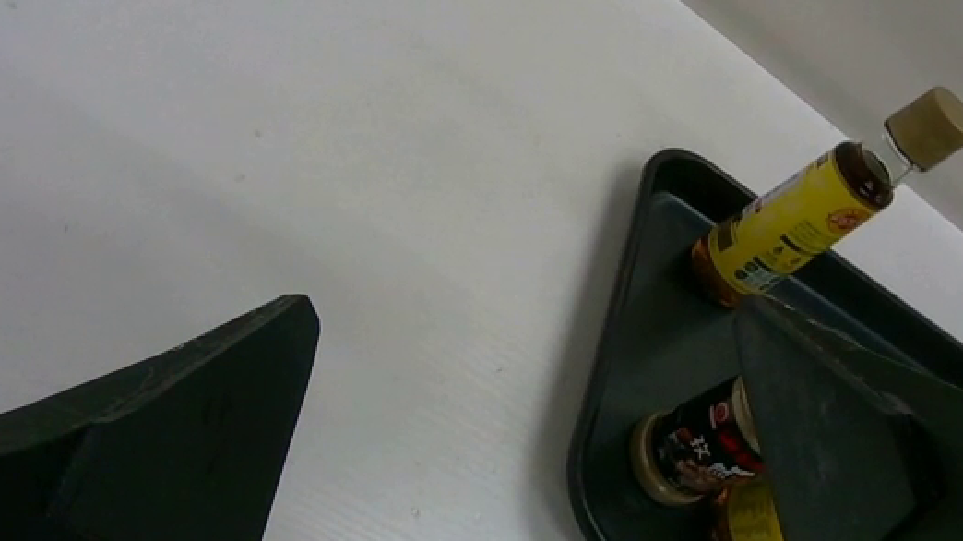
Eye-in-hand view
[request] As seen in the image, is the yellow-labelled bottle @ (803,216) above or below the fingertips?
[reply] Above.
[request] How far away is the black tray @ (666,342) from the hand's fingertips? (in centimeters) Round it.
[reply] 23cm.
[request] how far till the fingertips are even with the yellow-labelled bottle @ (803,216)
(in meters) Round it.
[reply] 0.14m.
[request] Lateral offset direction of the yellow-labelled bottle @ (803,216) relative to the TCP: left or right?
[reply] Right.
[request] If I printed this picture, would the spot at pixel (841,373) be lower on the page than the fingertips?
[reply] Yes.
